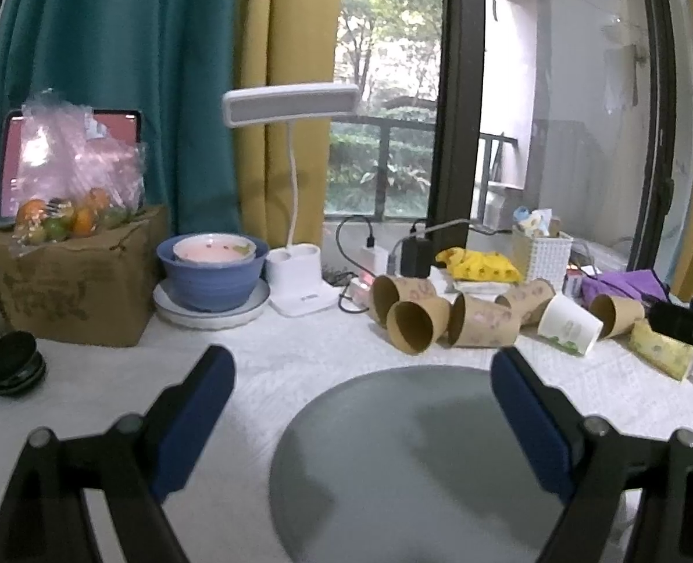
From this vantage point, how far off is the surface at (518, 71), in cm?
63.3 centimetres
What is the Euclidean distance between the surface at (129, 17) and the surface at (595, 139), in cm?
112.7 centimetres
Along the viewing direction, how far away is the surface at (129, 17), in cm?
35.8 centimetres
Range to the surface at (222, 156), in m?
0.480 metres
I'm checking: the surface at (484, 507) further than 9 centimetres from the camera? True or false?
true
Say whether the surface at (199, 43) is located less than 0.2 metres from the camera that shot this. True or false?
false
